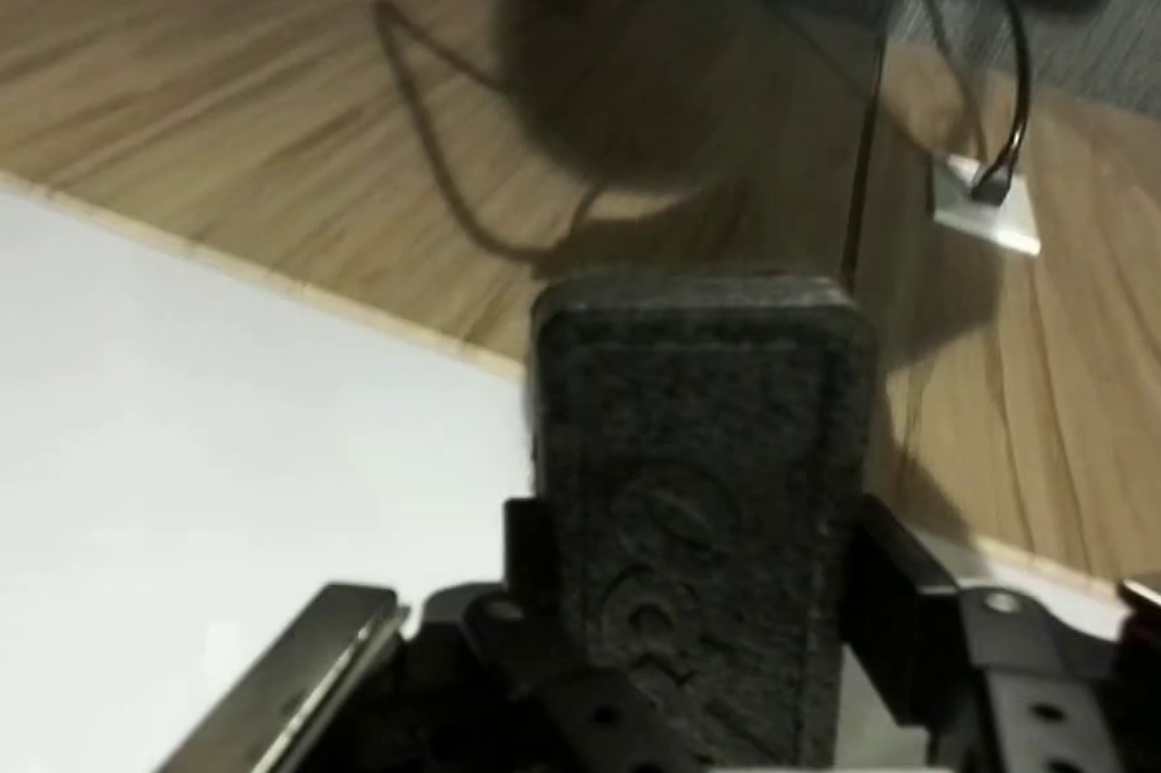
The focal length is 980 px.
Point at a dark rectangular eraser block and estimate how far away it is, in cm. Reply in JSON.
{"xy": [701, 436], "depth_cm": 15.7}
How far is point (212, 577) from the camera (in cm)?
36.2
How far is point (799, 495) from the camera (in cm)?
15.7
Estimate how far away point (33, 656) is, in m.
0.323
